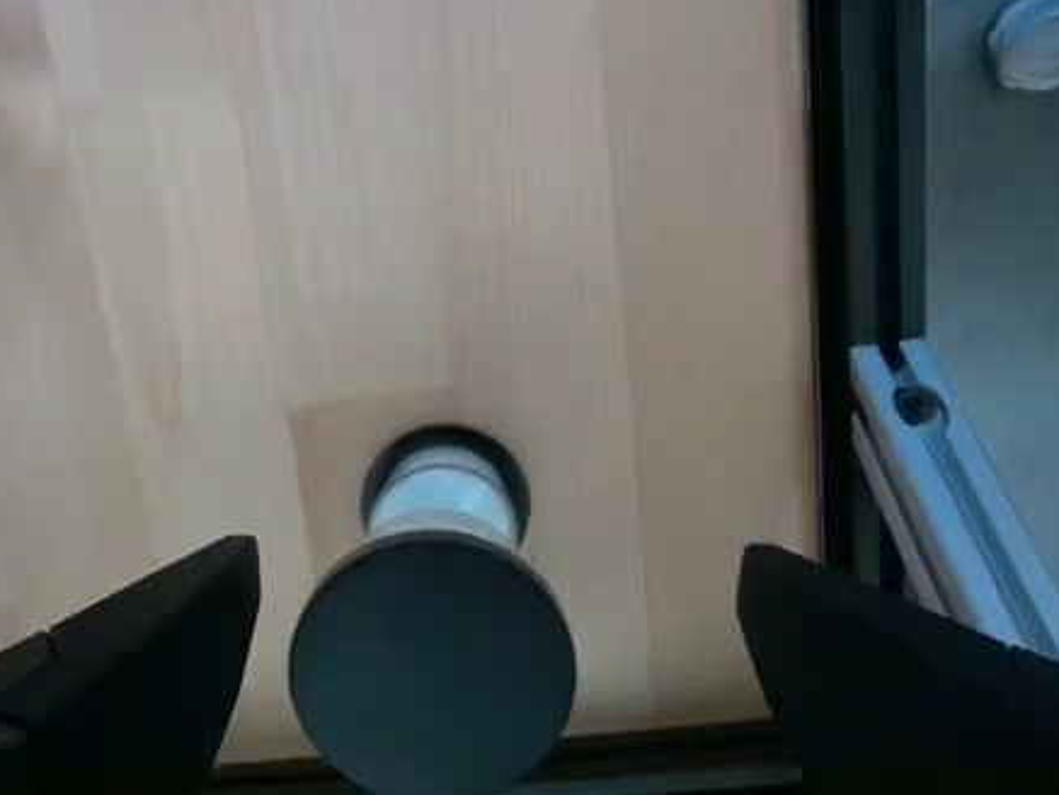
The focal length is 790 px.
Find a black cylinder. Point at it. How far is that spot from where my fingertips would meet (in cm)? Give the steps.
Where the fingertips would meet: at (494, 574), depth ≈ 11.0 cm
Black cylinder: at (434, 658), depth ≈ 12.0 cm
Forward = object depth - fingertip depth = 12.0 - 11.0 = 1.0 cm
Right of the fingertips ≈ -0.8 cm
Down from the fingertips ≈ 1.5 cm
Distance = √(forward² + right² + down²) = √(1.0² + (-0.8)² + 1.5²) = 2.0 cm
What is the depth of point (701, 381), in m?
0.211
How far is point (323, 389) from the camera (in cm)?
21.6
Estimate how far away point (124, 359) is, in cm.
21.8
